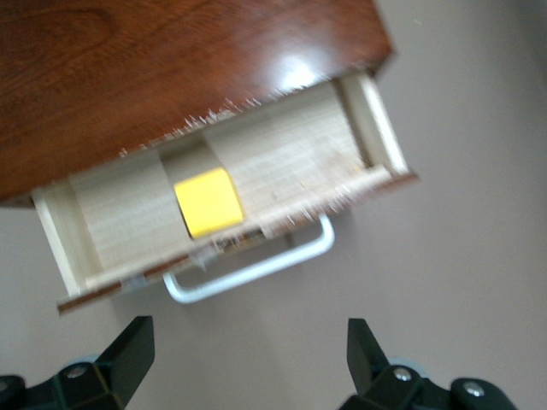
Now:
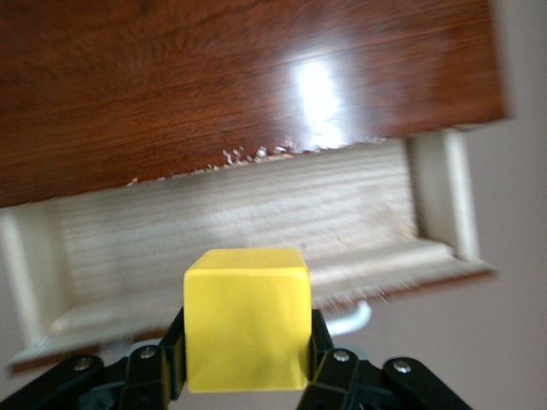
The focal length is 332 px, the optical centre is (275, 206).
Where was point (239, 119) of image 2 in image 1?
[191, 94]
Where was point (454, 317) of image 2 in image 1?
[436, 251]
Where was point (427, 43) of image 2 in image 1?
[320, 12]
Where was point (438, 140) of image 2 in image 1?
[356, 85]
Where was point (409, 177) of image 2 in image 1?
[350, 125]
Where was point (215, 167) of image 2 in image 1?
[181, 132]
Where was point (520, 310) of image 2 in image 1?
[496, 234]
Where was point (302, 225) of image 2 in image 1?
[269, 179]
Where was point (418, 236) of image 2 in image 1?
[366, 169]
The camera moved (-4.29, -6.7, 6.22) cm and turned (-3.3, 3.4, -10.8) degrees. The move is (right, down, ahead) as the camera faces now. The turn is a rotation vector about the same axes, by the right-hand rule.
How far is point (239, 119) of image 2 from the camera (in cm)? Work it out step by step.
Match in image 1: (191, 94)
Lens distortion: small
Corrected for the turn = (191, 94) rotated by (3.3, -3.4, 10.8) degrees = (193, 54)
Parallax in y = 54 - 119 = -65 px
Pixels from centre = 54 - 206 = -152 px
Depth = (focal length × move down - pixels from centre × move ahead) / parallax = (332 × (-6.7) - (-152) × 6.22) / (-65) = (-2224.4 - (-945.44)) / (-65) = -1278.96 / (-65) = 19.7 cm
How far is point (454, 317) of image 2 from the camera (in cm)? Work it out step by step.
Match in image 1: (436, 251)
Lens distortion: small
Corrected for the turn = (436, 251) rotated by (3.3, -3.4, 10.8) degrees = (402, 257)
Parallax in y = 257 - 317 = -60 px
Pixels from centre = 257 - 206 = 51 px
Depth = (focal length × move down - pixels from centre × move ahead) / parallax = (332 × (-6.7) - 51 × 6.22) / (-60) = (-2224.4 - 317.22) / (-60) = -2541.62 / (-60) = 42.4 cm
